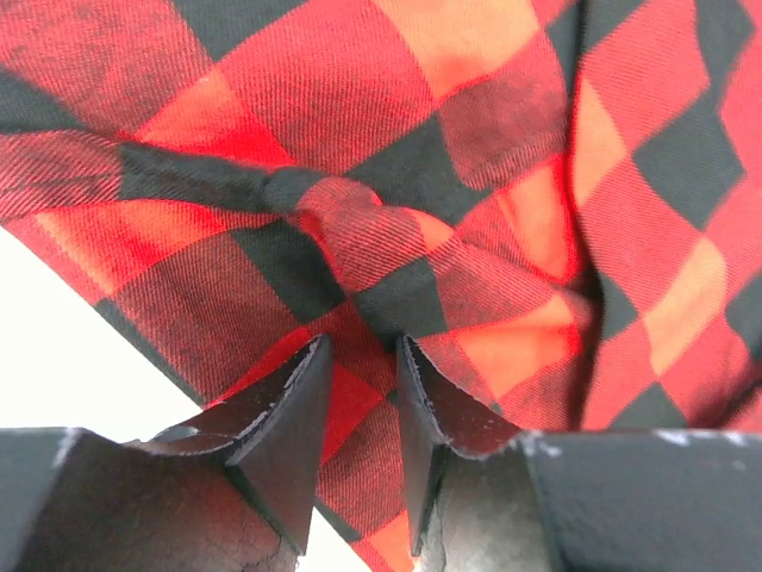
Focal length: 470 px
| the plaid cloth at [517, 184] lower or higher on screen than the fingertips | higher |
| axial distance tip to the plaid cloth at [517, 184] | 4.7 centimeters |
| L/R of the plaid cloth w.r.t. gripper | right |
